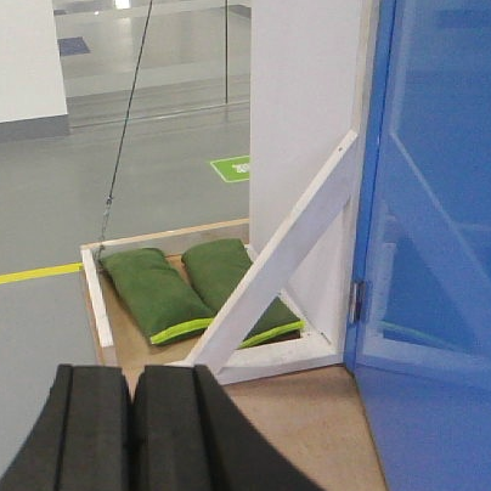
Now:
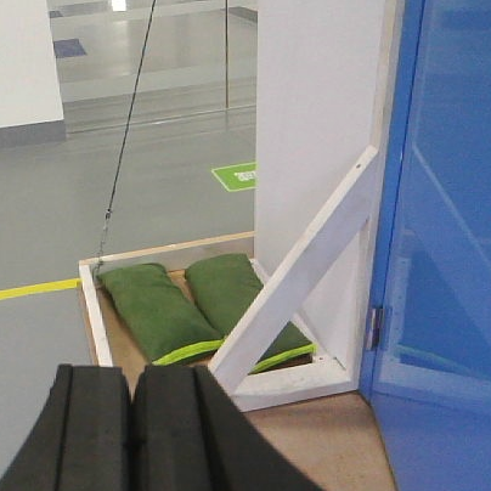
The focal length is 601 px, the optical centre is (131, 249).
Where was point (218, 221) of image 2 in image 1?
[215, 211]
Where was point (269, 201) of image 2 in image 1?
[262, 188]
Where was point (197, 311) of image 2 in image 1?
[193, 292]
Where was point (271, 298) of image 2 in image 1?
[259, 275]
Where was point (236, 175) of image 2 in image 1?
[234, 167]
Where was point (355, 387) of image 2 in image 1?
[340, 359]
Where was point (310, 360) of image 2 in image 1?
[298, 336]
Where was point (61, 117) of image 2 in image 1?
[65, 112]
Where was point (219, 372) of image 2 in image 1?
[211, 344]
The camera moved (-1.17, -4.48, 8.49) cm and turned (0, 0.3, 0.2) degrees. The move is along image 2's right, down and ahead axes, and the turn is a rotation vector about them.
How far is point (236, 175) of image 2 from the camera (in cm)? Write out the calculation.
Same point in image 1: (234, 167)
Lens distortion: small
Without the rotation = (234, 167) rotated by (0, -0.3, -0.2) degrees = (230, 167)
Shift in y = 167 − 175 = -8 px, too small to triangulate
Depth by eye ≈ 251.9 cm
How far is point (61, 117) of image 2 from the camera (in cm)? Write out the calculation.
Same point in image 1: (65, 112)
Lens distortion: small
Without the rotation = (65, 112) rotated by (0, -0.3, -0.2) degrees = (61, 112)
Shift in y = 112 − 117 = -5 px, too small to triangulate
Depth by eye ≈ 307.3 cm
